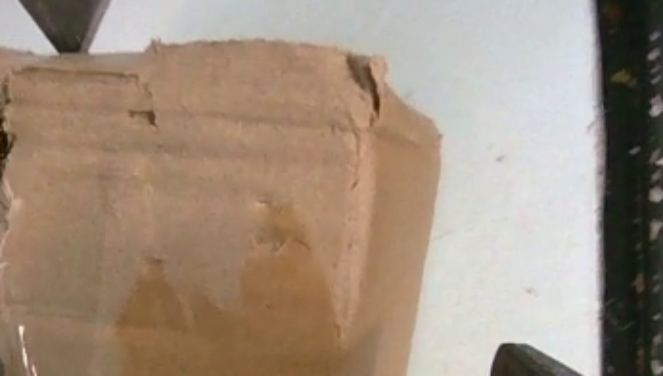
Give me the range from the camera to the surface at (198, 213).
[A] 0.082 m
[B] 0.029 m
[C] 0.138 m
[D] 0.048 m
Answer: [C] 0.138 m
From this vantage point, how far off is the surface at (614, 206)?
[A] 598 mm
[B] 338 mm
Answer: [B] 338 mm
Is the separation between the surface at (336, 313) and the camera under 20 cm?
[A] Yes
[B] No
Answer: [A] Yes
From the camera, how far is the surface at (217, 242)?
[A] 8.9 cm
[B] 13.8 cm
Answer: [B] 13.8 cm
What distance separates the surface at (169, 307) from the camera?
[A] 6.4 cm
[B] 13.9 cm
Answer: [B] 13.9 cm
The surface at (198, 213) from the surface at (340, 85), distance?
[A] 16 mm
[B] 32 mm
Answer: [B] 32 mm
